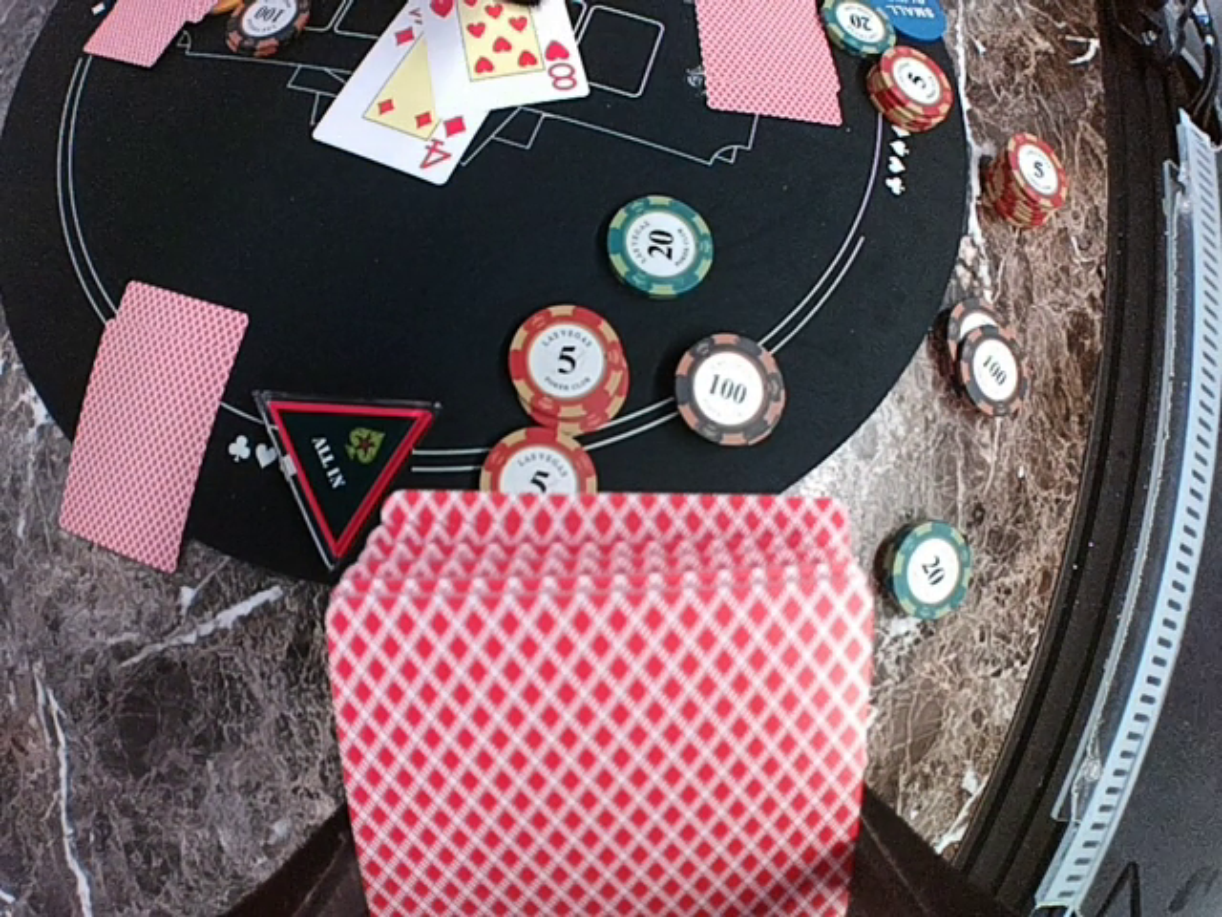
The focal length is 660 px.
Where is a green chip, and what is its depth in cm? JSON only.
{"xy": [659, 243], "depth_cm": 23.1}
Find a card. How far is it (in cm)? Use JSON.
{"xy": [384, 119], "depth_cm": 22.9}
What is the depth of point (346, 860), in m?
0.07
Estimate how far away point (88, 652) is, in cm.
20.7
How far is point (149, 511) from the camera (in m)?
0.21
